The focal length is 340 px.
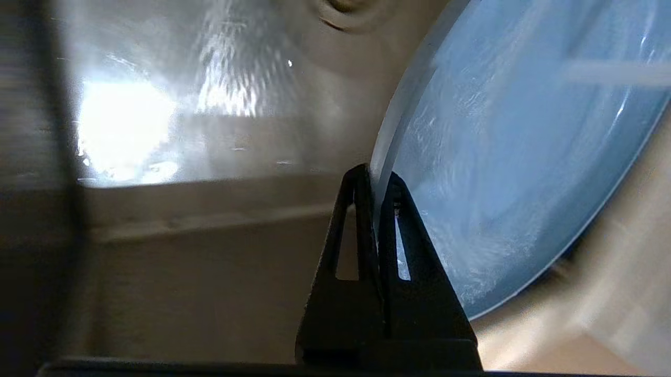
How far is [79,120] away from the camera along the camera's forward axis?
0.26 meters

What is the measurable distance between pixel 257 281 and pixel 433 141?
23.5 centimetres

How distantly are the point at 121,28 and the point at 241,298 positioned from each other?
234mm

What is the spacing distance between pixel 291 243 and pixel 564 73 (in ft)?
0.95

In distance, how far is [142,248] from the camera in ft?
1.04

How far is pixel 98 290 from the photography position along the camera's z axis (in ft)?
0.88

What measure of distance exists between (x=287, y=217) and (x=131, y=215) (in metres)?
0.16

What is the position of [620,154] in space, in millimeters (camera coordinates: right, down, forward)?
(159, -20, 190)

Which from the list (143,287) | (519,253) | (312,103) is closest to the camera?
(519,253)

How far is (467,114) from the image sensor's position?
5.61 inches

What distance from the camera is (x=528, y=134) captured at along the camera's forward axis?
16.3cm

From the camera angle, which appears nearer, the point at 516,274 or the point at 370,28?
the point at 516,274

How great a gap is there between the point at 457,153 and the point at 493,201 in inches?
1.71

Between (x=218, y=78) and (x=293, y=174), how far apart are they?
0.13 metres

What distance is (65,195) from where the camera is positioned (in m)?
0.28

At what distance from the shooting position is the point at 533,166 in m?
0.18

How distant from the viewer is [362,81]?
0.39 m

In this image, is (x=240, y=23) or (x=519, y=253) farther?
(x=240, y=23)

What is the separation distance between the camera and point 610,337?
0.50 metres

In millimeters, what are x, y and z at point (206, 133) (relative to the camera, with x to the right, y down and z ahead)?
(-122, -54, 320)

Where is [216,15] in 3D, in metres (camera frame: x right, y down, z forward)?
(-0.101, -0.147, 0.284)

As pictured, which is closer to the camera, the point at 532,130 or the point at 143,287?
the point at 532,130

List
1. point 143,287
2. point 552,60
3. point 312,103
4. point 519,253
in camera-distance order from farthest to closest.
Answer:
point 312,103
point 143,287
point 519,253
point 552,60
